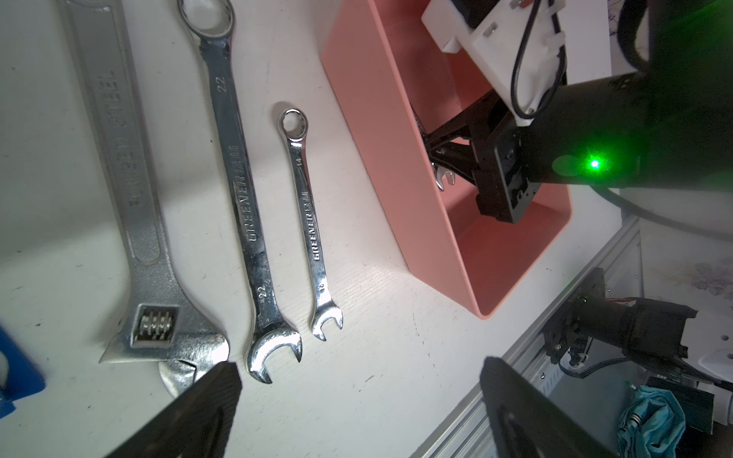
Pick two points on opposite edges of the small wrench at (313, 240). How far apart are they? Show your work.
Real size ~ 16.1 cm
Edges: (293, 108), (326, 320)
Apparent size = sqrt((326 - 293)**2 + (320 - 108)**2) = 215 px
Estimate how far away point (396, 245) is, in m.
0.254
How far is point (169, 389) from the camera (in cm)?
16.8
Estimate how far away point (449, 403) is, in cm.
31.0
